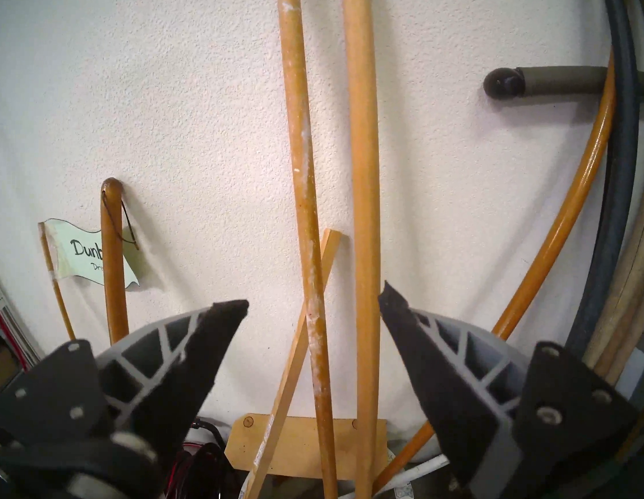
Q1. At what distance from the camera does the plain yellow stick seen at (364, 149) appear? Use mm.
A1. Roughly 290 millimetres.

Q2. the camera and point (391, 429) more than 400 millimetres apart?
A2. Yes.

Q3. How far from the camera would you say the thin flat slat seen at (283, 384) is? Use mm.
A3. It's 424 millimetres away.

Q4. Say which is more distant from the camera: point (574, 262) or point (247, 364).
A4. Point (247, 364) is the farther one.

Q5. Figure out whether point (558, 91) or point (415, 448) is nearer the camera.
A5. The closer one is point (558, 91).

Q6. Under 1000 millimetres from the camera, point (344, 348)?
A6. Yes.

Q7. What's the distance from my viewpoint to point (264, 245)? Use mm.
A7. The camera is 441 millimetres from point (264, 245).

